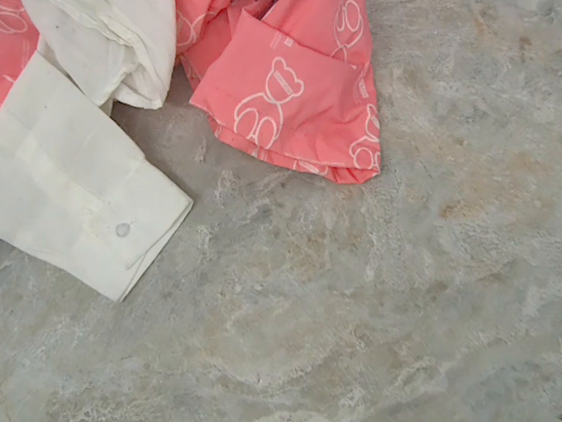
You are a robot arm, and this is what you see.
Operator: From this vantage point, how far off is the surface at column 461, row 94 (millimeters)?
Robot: roughly 482 mm
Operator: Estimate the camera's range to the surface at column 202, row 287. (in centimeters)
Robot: roughly 43.5 cm
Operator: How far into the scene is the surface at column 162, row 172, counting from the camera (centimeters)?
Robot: roughly 46.2 cm
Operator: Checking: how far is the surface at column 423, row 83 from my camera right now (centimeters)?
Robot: roughly 49.0 cm
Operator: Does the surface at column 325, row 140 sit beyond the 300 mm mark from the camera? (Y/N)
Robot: Y
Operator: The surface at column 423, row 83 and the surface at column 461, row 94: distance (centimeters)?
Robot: roughly 3.5 cm
